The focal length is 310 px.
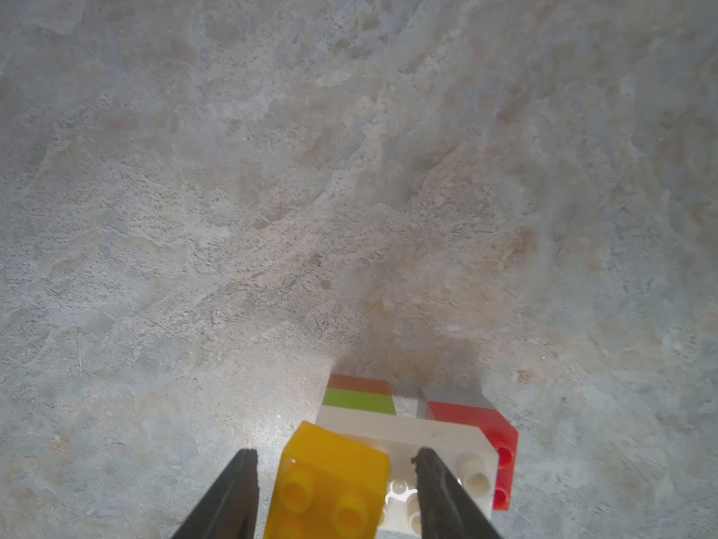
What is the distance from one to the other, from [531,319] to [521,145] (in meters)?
0.081

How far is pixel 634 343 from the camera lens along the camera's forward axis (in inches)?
6.40

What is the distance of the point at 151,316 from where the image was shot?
16.6 cm

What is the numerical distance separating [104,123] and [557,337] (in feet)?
0.875

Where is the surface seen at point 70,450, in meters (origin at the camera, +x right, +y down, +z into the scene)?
(-0.176, 0.103, 0.167)

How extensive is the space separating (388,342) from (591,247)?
109mm

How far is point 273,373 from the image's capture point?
16.5cm

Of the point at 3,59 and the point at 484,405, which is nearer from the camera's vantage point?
the point at 484,405

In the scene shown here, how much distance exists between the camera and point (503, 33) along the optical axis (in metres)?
0.162

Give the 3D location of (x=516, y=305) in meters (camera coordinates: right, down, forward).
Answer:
(0.079, 0.018, 0.163)

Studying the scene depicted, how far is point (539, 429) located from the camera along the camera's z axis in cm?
16.3

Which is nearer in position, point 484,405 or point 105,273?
point 484,405

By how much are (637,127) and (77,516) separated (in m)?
0.368

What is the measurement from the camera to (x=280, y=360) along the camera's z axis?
0.165 meters

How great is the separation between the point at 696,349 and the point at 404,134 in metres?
0.173

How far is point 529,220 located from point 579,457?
0.379ft

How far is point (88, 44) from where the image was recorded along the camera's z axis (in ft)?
0.543

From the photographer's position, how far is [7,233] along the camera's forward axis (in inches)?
6.58

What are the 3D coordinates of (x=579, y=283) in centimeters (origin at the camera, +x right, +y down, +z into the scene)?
(10.8, 0.7, 16.3)

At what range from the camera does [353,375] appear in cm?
16.4
